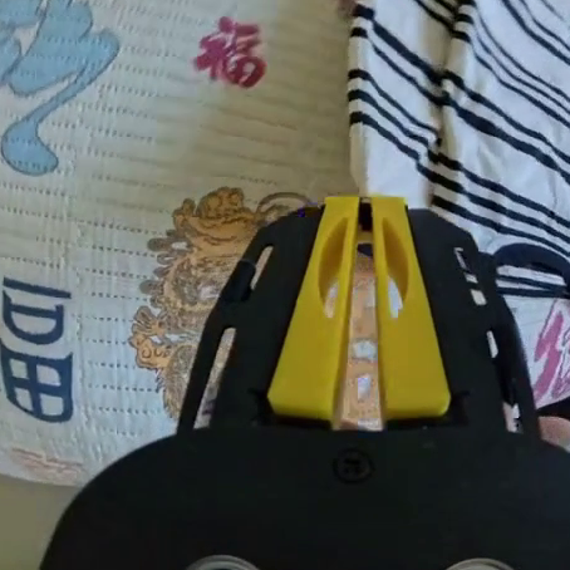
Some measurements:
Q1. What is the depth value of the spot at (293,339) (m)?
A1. Roughly 0.081 metres.

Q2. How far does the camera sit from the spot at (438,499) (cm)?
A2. Roughly 4.8 centimetres.

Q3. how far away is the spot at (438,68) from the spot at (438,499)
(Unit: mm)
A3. Roughly 306 millimetres.

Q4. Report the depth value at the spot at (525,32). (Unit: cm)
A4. Roughly 25.4 centimetres.

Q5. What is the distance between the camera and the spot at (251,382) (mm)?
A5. Roughly 75 millimetres.

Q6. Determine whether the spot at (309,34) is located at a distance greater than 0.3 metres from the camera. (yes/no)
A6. No.

